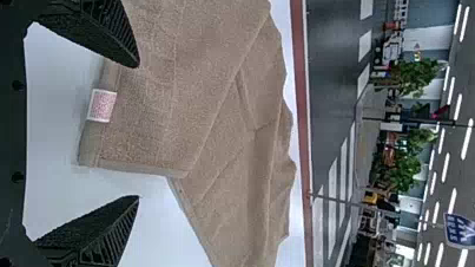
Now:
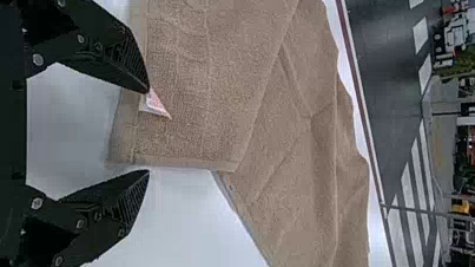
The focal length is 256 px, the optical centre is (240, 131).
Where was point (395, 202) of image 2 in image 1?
[321, 192]
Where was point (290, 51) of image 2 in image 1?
[245, 72]
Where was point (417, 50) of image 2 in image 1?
[360, 58]
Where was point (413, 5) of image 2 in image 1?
[363, 17]
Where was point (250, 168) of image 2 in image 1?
[198, 174]
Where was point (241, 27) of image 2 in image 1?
[205, 54]
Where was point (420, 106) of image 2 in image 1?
[354, 110]
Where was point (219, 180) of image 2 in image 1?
[172, 184]
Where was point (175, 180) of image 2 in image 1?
[133, 185]
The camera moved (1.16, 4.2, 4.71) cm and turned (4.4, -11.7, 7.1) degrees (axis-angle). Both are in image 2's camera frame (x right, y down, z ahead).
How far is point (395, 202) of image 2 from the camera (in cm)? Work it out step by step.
Same point in image 1: (321, 192)
Lens distortion: small
With the camera's turn undone = (321, 192) rotated by (-4.4, 11.7, -7.1) degrees = (395, 205)
Parallax in y = 205 − 202 = 3 px, too small to triangulate
Depth by eye ≈ 366.9 cm
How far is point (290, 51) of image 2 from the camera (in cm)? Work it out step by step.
Same point in image 1: (245, 72)
Lens distortion: small
With the camera's turn undone = (245, 72) rotated by (-4.4, 11.7, -7.1) degrees = (291, 88)
Parallax in y = 88 − 51 = 37 px
Pixels from centre = 88 − 131 = -43 px
Depth = (focal length × move down − pixels from centre × move ahead) ÷ parallax = (256 × 4.2 − (-43) × 4.71) ÷ 37 = (1075.2 − (-202.53)) ÷ 37 = 1277.73 ÷ 37 = 34.5 cm
